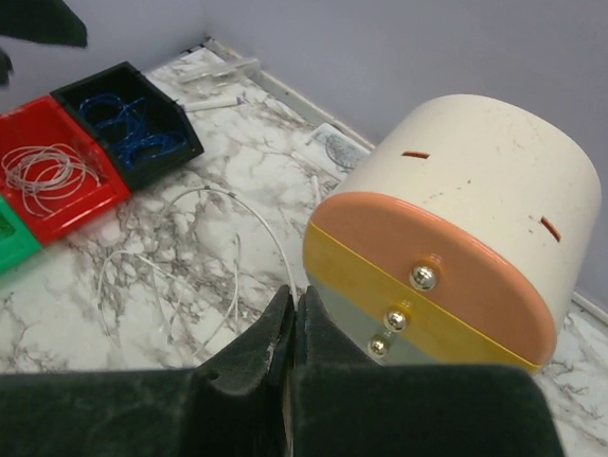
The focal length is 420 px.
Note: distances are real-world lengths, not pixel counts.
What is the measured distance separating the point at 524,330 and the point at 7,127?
65.1 centimetres

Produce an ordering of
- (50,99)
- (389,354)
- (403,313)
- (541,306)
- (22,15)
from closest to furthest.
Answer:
(22,15)
(541,306)
(403,313)
(389,354)
(50,99)

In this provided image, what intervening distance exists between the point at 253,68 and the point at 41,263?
47.8cm

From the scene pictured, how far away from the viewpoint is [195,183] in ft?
2.010

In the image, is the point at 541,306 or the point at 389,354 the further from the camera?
the point at 389,354

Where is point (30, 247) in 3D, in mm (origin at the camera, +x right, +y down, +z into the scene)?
(-326, 23, 500)

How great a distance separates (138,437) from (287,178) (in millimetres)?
605

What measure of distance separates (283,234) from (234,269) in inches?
3.27

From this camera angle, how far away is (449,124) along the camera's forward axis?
13.91 inches

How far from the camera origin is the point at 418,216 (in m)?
0.286

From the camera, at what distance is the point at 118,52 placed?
29.29 inches

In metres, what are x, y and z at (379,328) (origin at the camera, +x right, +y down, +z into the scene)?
(0.077, 0.101, 0.414)

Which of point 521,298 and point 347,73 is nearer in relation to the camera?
point 521,298

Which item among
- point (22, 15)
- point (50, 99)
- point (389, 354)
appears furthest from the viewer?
point (50, 99)

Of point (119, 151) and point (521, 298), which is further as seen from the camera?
point (119, 151)

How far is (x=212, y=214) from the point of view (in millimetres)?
583

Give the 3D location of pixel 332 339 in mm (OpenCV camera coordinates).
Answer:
(6, 25, 93)

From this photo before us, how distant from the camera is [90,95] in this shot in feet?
2.027

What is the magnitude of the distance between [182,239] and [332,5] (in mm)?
381

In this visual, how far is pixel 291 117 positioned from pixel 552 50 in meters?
0.404

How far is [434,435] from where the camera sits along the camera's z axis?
0.097 ft

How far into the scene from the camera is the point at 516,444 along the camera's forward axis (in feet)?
0.094

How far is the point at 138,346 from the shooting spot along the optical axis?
18.64 inches
